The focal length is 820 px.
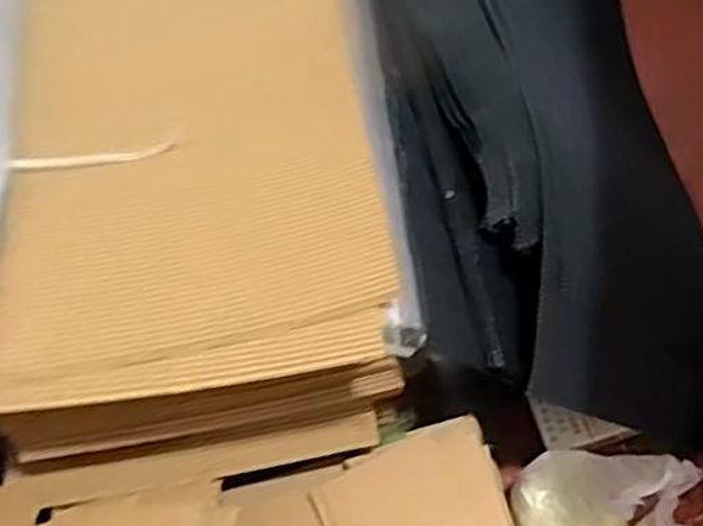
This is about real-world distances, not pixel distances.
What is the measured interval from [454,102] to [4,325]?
29.7 centimetres

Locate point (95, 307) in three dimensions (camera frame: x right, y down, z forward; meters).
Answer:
(-0.125, 0.021, 0.447)

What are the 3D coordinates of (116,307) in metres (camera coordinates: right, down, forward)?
(-0.115, 0.022, 0.449)

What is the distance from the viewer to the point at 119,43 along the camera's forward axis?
1.783ft

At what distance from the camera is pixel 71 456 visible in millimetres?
505

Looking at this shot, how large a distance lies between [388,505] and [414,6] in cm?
35.3

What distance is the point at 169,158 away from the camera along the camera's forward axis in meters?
0.50

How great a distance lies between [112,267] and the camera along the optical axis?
0.46 metres

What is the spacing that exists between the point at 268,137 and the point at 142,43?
0.11m

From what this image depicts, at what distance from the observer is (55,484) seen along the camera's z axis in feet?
1.67

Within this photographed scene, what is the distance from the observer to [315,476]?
20.57 inches

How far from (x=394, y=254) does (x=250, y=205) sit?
86mm

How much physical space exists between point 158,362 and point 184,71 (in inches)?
7.57

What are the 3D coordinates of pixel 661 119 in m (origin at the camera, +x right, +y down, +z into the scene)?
(0.302, -0.140, 0.750)

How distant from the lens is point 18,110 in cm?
50.8

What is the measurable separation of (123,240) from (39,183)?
0.192 feet

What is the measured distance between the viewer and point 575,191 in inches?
20.58

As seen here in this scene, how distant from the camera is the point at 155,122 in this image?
511mm
